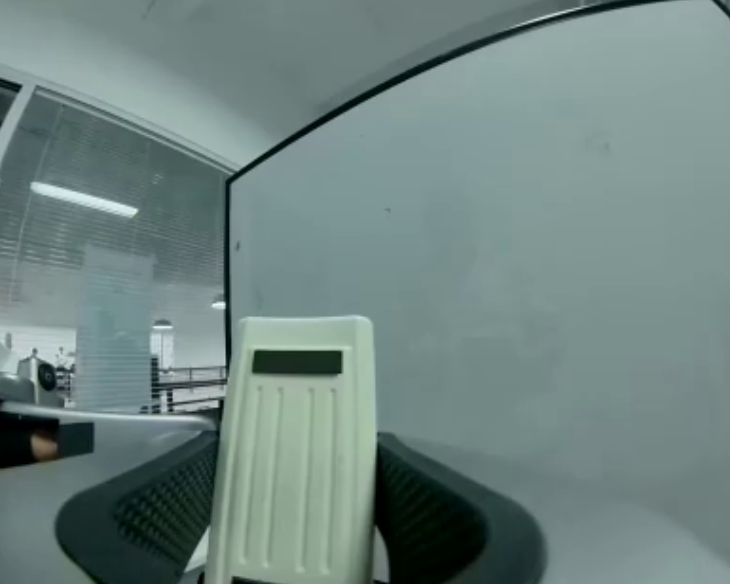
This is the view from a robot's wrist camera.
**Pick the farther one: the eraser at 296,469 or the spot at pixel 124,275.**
the spot at pixel 124,275

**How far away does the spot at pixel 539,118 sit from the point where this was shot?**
0.379 m

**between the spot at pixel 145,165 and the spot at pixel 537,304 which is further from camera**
the spot at pixel 145,165

